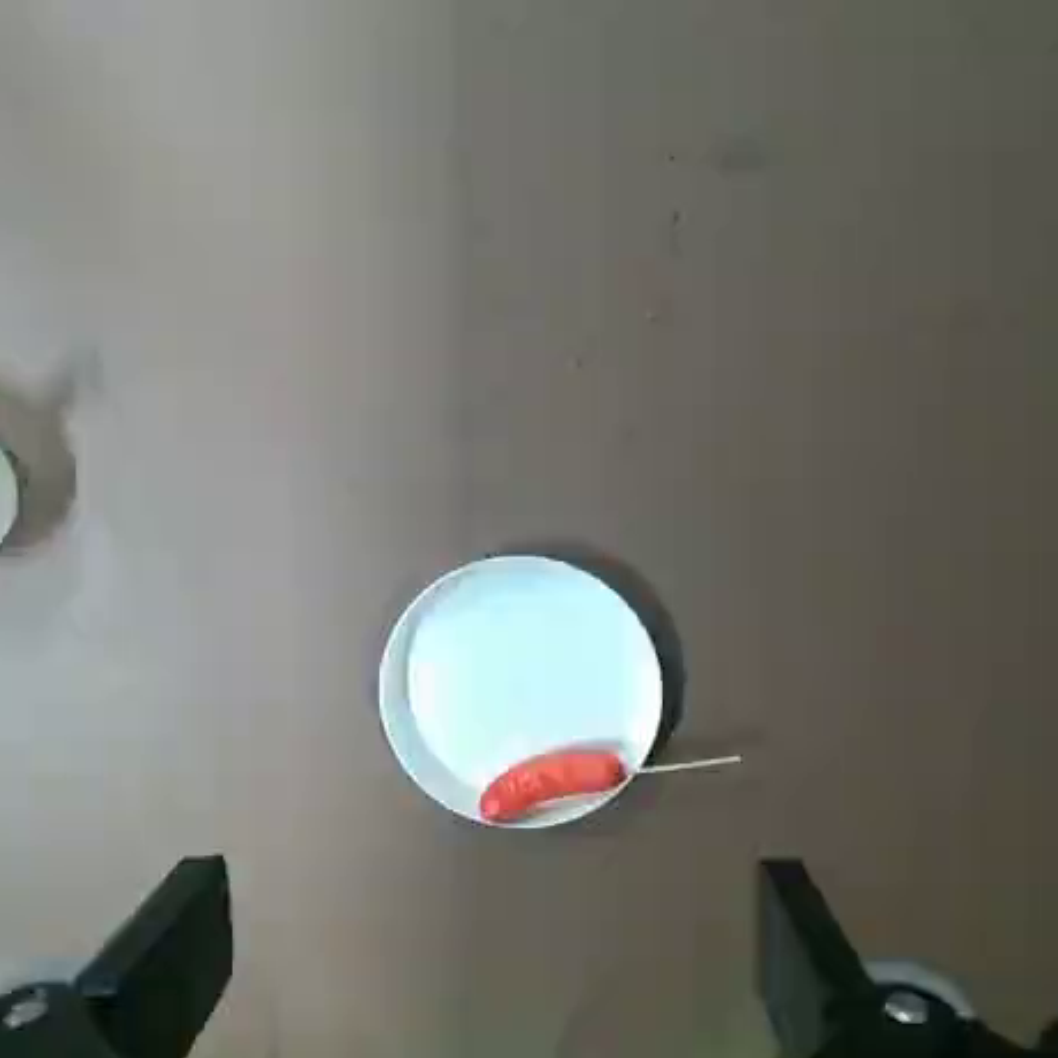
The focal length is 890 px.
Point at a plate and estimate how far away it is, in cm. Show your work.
Position in the image: (516, 661)
Endpoints: (384, 727), (649, 637)
Apparent size = √((649 − 384)² + (727 − 637)²) = 280 px
Physical size ≈ 18.4 cm
Distance = focal length × physical size / apparent size = 890 × 18.4 / 280 = 58.5 cm
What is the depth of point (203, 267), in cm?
56.2
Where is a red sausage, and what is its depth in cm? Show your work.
Position in the image: (553, 776)
Endpoints: (482, 801), (618, 758)
Apparent size = √((618 − 482)² + (801 − 758)²) = 143 px
Physical size ≈ 9.4 cm
Distance = focal length × physical size / apparent size = 890 × 9.4 / 143 = 58.5 cm
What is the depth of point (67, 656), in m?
0.604
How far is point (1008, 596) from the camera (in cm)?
57.4
